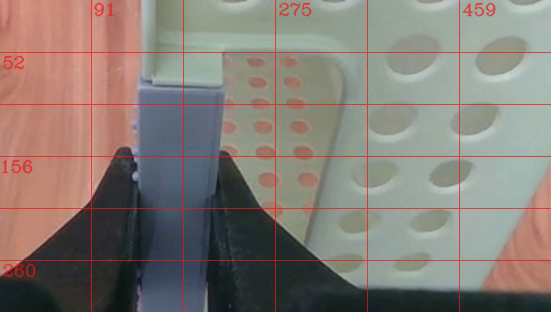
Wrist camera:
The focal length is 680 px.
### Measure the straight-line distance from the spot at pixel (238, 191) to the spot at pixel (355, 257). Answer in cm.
4.4 centimetres

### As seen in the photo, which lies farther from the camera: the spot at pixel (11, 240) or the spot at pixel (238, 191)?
the spot at pixel (11, 240)

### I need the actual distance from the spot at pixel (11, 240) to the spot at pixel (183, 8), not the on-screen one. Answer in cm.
41.5 centimetres

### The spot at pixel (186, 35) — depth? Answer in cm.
10.2 centimetres

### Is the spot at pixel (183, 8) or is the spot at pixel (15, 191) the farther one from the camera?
the spot at pixel (15, 191)

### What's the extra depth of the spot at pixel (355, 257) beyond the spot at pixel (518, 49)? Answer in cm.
3.6 centimetres

